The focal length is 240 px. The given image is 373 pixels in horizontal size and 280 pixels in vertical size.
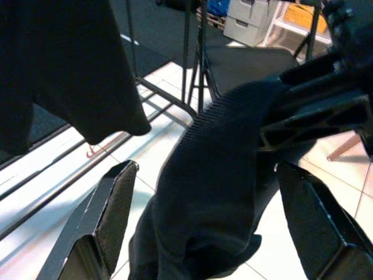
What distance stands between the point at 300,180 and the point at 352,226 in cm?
2.3

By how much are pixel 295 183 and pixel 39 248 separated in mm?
888

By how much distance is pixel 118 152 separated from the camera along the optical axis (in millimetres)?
963

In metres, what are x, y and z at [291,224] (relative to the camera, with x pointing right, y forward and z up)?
(0.042, 0.094, -0.035)

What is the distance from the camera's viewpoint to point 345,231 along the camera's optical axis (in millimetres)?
67

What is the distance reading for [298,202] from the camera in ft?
0.29

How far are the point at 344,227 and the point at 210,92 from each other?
74.5 centimetres

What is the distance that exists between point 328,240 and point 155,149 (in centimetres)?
94.6

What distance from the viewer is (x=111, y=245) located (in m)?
0.07

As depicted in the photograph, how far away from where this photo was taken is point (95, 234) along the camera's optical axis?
67 mm

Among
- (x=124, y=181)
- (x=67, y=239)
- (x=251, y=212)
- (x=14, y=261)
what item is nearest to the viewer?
(x=67, y=239)

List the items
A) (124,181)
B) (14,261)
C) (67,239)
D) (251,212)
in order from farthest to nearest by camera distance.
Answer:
(14,261) → (251,212) → (124,181) → (67,239)

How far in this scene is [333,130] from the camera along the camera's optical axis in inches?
3.93

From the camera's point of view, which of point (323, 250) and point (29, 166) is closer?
point (323, 250)

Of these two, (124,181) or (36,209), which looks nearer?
(124,181)

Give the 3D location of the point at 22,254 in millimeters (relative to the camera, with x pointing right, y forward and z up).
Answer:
(-515, 724, -362)

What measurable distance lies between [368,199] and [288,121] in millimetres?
1117

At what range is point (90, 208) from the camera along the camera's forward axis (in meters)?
0.07

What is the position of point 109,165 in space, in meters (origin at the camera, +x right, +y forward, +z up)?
(-0.309, 0.918, -0.103)

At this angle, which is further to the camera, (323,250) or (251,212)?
(251,212)

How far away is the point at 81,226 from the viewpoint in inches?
2.68

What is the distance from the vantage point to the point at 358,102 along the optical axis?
3.58 inches

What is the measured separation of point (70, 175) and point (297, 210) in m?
0.93
